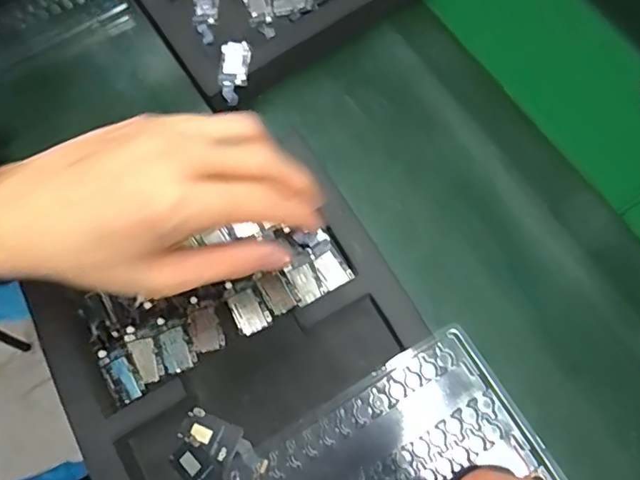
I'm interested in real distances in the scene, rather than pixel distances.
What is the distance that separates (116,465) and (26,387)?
40.30 inches

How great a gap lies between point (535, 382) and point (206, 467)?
0.751 ft

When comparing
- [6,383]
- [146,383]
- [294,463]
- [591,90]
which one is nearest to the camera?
[294,463]

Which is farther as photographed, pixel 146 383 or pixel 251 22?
pixel 251 22

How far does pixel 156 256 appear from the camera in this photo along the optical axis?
0.808ft

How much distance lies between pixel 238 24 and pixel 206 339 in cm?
27.3

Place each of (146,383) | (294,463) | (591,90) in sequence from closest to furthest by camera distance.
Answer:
(294,463), (146,383), (591,90)

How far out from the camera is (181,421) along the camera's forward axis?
0.342 m

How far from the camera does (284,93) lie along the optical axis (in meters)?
0.414

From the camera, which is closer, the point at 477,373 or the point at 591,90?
the point at 477,373

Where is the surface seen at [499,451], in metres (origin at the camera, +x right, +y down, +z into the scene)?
(0.106, 0.124, 0.297)

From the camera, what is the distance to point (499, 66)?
1.484ft

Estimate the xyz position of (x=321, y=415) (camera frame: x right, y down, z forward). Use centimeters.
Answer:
(0.1, 10.6, 31.4)

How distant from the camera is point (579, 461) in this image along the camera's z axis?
1.065 ft

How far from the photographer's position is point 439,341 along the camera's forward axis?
1.041 feet

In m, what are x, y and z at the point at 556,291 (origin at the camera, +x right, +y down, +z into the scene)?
(0.175, 0.038, 0.371)

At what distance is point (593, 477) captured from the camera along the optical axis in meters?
0.319

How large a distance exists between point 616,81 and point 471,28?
135 millimetres

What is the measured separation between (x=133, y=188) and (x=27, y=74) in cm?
32.2

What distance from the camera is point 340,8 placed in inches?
16.63

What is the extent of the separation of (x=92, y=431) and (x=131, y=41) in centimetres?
33.9

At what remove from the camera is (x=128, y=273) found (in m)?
0.249

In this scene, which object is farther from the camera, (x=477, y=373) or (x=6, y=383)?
(x=6, y=383)
